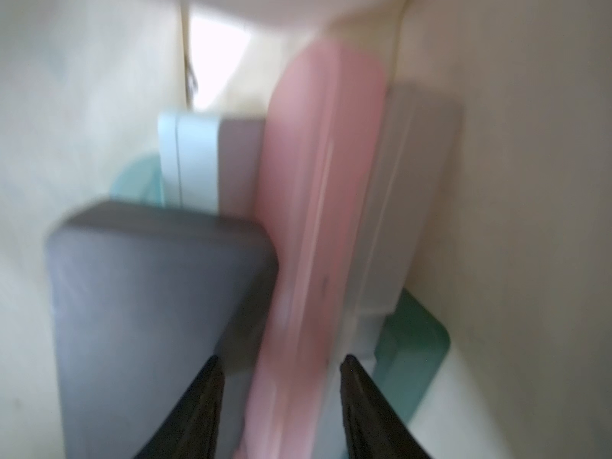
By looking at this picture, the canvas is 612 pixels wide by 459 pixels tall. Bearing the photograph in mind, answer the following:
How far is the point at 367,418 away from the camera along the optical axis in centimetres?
7.1

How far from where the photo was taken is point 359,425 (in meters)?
0.079

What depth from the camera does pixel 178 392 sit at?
0.101m

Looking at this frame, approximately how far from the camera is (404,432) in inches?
2.54

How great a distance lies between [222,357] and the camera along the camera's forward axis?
3.97 inches

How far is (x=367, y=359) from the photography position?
0.118 m

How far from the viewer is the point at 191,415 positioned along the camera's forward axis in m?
0.065

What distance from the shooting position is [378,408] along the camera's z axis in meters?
0.070
